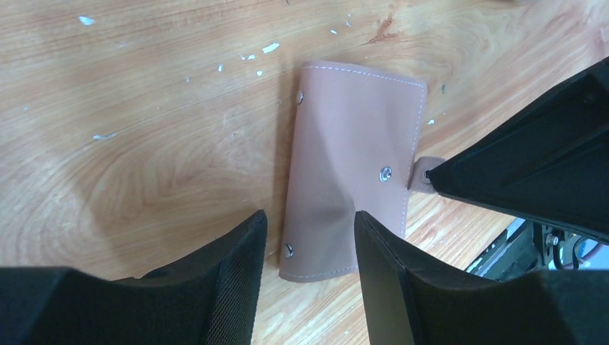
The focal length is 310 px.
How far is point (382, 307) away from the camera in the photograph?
0.087m

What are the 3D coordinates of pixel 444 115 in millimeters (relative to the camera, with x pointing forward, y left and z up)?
(220, -96, 43)

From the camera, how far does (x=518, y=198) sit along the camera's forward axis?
0.446 feet

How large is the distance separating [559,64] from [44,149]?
41.4 centimetres

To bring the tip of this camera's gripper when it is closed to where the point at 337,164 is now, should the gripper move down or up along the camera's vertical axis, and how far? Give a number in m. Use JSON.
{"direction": "up", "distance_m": 0.024}

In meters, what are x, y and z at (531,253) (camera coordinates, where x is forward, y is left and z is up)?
(0.332, -0.239, -0.084)

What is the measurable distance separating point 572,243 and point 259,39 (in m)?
0.425

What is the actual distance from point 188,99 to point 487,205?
14.2 centimetres

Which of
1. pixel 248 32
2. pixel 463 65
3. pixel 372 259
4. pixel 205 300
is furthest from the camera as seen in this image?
pixel 463 65

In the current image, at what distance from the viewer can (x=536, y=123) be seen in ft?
0.442

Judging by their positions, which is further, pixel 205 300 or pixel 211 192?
pixel 211 192

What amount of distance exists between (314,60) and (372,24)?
2.06 inches

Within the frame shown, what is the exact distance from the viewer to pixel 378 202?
0.170 m

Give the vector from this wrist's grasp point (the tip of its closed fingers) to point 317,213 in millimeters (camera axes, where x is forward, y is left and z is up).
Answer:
(2, -4, 0)

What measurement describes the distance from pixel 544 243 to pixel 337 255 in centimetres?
29.5

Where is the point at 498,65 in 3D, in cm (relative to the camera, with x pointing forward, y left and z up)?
(25.0, -15.4, 8.9)

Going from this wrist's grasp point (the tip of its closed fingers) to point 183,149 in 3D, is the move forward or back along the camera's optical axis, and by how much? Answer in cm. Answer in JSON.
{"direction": "back", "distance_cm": 2.1}

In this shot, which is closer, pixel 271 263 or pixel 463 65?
pixel 271 263

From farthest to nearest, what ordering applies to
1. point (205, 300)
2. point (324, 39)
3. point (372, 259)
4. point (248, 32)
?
point (324, 39), point (248, 32), point (372, 259), point (205, 300)

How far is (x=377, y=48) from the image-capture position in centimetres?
17.8

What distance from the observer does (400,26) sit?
186 millimetres

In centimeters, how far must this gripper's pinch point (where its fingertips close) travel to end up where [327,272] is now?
3.4

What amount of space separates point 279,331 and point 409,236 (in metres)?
0.109

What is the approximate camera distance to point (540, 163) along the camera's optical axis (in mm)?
129

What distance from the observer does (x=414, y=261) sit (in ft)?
0.275

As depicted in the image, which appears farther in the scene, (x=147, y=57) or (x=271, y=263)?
(x=271, y=263)

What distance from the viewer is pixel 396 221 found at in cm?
18.0
